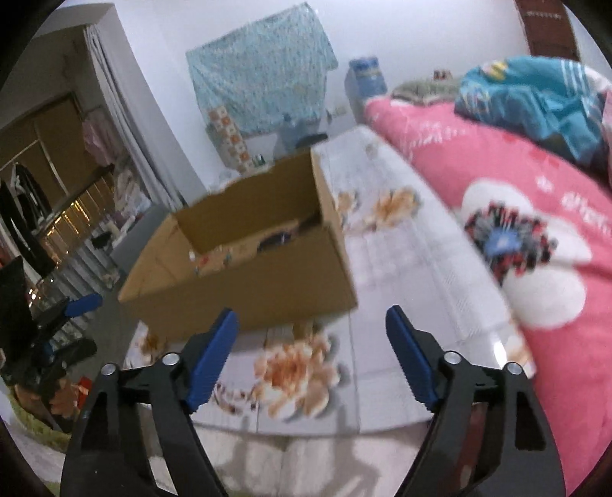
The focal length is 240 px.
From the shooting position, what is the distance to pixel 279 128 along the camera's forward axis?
76.54 inches

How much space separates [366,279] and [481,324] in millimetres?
142

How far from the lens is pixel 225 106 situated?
5.960 feet

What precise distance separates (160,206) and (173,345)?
1.581 metres

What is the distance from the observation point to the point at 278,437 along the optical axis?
173 millimetres

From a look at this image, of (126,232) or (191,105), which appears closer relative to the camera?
(126,232)

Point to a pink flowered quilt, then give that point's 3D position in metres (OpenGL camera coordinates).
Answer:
[497,199], at (0.234, 0.067, -0.226)

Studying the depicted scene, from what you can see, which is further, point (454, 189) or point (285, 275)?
point (454, 189)

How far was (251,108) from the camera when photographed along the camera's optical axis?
184.7 cm

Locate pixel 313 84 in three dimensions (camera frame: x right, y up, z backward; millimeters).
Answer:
(-3, 1476, -1699)

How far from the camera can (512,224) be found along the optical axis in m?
0.195

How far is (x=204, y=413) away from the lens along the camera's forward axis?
204 mm

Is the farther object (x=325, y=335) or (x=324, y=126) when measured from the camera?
(x=324, y=126)

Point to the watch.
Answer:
(275, 239)

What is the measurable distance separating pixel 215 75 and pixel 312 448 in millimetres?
2489

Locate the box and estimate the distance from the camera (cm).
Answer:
[245,298], 21.9 cm

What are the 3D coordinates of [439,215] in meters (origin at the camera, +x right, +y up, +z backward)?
(0.164, 0.048, -0.273)

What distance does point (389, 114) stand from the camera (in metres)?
0.597

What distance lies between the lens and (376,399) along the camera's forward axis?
0.553 ft

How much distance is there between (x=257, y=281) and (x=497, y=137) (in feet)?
1.804
